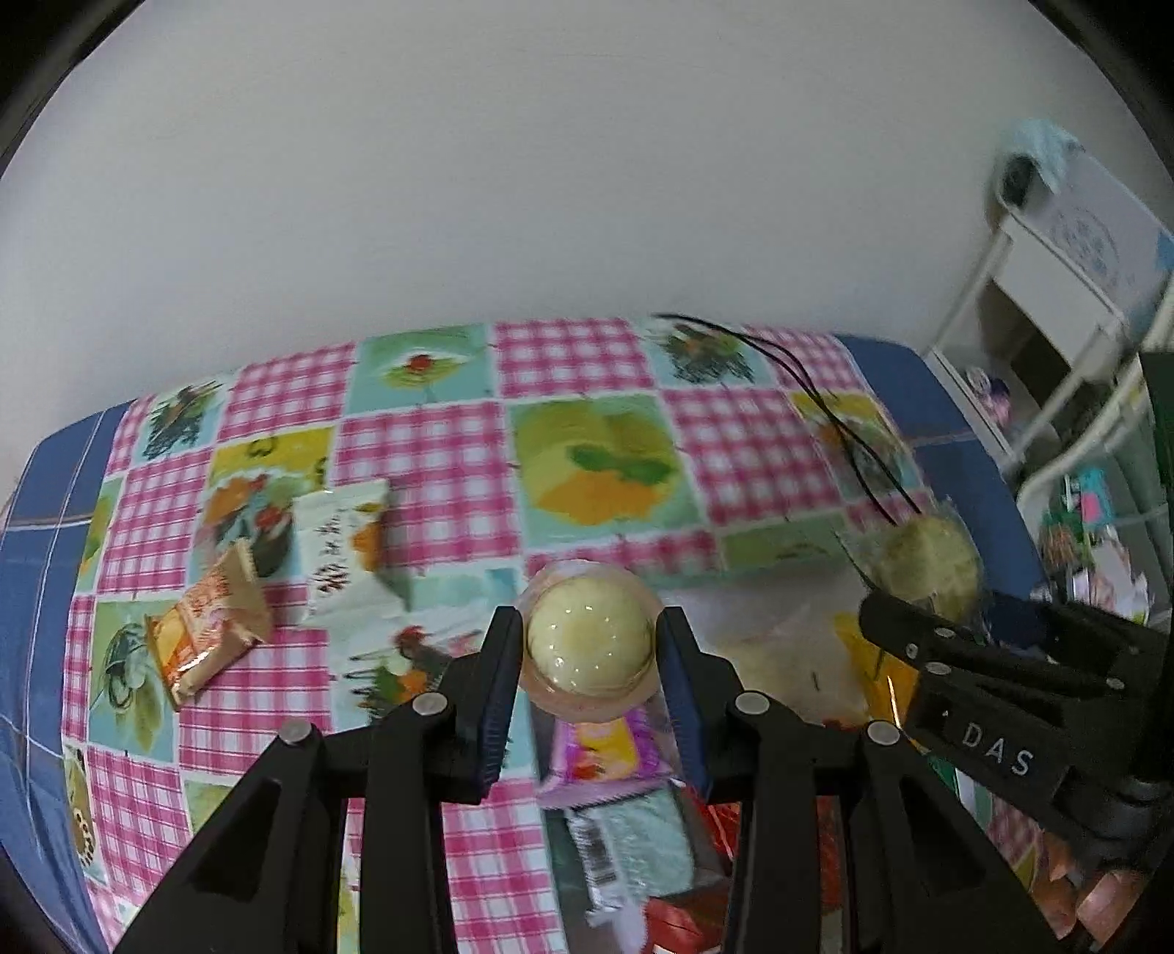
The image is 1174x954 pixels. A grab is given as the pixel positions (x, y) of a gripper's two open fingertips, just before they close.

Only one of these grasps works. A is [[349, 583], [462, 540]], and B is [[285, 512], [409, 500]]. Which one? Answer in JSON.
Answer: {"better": "B", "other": "finger_hits_object"}

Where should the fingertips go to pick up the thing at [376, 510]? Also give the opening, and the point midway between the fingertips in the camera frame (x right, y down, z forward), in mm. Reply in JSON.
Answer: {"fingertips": [[291, 567], [403, 543]], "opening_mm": 76, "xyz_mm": [-144, 31, 243]}

